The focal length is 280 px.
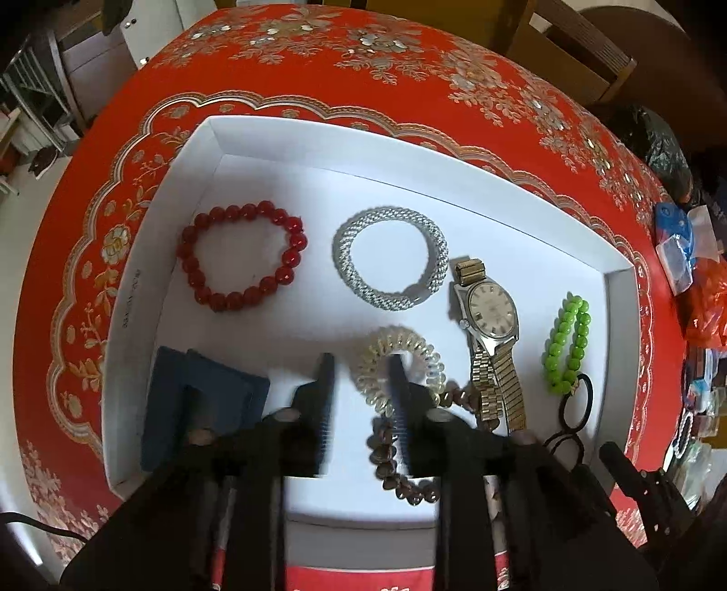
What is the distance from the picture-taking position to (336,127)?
123mm

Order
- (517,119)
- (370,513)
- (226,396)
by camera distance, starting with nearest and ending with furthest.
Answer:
(226,396) → (370,513) → (517,119)

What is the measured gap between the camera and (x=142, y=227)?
9.8 cm

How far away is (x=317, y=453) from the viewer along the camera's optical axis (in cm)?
7.5

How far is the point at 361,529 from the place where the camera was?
0.377 ft

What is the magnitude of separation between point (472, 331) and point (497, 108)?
0.223m

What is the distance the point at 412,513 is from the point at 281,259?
0.158m

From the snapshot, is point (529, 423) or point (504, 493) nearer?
point (504, 493)

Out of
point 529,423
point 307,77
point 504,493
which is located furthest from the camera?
point 307,77

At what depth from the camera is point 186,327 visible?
123mm

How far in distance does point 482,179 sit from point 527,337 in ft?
0.329

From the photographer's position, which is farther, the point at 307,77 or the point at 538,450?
the point at 307,77

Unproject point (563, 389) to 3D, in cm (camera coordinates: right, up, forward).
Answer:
(13.7, -6.2, 14.5)

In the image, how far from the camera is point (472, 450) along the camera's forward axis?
64 mm

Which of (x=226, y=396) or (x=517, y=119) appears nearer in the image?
(x=226, y=396)

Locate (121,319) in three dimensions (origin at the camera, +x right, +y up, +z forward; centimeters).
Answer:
(-10.8, -1.0, 9.2)

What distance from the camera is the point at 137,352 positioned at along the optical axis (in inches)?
4.12

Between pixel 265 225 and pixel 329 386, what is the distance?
0.089 m

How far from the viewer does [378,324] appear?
0.139 m

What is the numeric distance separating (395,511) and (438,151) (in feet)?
0.753

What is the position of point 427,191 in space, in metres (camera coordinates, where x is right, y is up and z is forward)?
(0.040, 0.063, 0.156)

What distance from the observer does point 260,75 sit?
0.167 meters

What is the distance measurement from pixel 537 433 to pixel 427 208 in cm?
16.3
